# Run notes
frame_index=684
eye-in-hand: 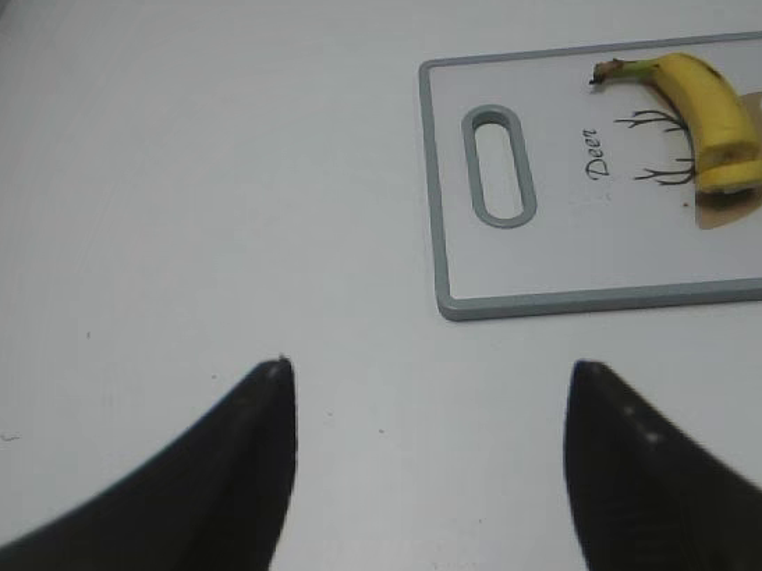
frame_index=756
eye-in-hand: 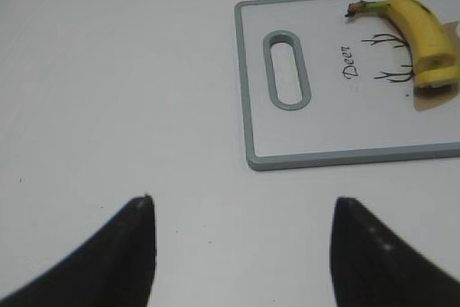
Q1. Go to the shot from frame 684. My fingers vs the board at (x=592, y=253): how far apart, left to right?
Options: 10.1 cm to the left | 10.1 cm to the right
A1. 10.1 cm to the right

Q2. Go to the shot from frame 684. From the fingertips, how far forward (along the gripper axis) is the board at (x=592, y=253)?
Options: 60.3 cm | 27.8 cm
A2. 27.8 cm

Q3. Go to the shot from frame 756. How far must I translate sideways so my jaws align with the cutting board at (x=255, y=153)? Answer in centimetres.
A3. 1.5 cm to the right

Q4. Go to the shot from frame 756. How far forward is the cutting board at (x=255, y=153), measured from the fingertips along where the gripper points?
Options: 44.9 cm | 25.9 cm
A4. 25.9 cm

